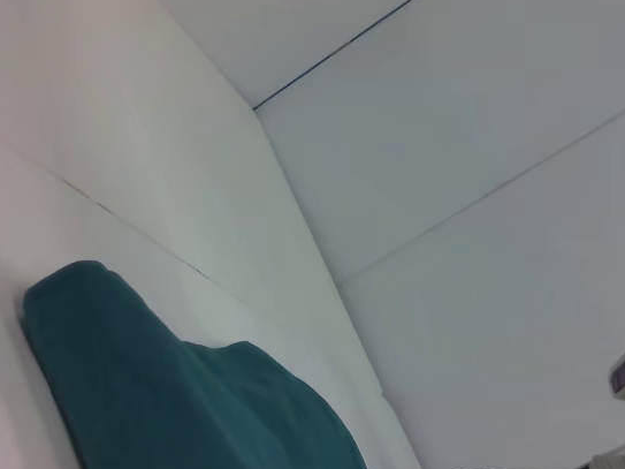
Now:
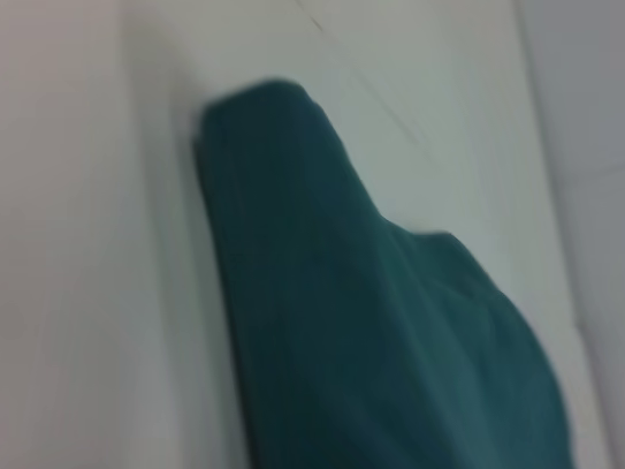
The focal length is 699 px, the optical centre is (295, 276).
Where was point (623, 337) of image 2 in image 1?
[421, 395]
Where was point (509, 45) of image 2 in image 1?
[270, 179]
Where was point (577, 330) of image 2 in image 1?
[385, 399]
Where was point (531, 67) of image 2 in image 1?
[293, 192]
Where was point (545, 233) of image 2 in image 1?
[337, 324]
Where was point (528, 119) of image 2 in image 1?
[301, 235]
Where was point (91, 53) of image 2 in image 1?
out of view
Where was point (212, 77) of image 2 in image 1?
[22, 267]
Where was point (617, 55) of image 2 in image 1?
[356, 172]
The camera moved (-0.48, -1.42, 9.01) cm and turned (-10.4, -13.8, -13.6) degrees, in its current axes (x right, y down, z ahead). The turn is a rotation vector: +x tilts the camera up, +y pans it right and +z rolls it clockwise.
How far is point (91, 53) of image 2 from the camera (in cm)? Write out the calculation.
Match in image 1: out of view, so can't triangulate
Depth ≈ 21.1 cm
